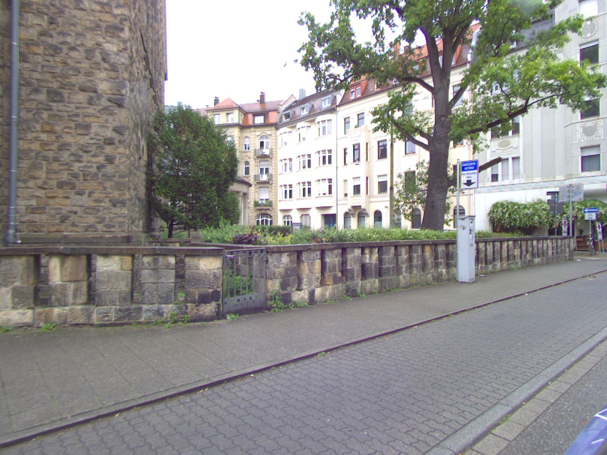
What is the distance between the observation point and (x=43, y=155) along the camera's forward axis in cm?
800

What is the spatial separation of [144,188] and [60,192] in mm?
4348

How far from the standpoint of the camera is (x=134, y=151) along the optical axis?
9664mm

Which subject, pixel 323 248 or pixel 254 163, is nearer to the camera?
pixel 323 248

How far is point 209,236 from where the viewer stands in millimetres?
8845

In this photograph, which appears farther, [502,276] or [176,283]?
[502,276]

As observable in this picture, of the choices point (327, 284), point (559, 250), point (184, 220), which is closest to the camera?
point (327, 284)

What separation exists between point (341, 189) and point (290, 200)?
359 inches

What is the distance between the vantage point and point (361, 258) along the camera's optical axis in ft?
26.9

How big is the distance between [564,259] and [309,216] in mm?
34883

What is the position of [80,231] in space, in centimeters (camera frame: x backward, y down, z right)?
(-821, 8, -477)

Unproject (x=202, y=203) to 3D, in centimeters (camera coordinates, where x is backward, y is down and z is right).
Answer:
(-1255, -76, -327)

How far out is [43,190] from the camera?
8.03 meters

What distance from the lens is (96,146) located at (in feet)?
27.3

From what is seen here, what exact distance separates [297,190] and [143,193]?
39745 mm

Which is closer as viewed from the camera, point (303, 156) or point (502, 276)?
point (502, 276)

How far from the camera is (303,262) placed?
7160 millimetres

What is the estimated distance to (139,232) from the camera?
11.1 m

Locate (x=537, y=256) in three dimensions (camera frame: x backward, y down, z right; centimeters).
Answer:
(-1529, 108, 908)

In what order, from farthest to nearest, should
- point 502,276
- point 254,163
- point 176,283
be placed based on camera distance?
point 254,163
point 502,276
point 176,283

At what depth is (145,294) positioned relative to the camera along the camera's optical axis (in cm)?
1183

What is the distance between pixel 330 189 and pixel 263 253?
147ft

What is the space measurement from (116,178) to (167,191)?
3803 mm
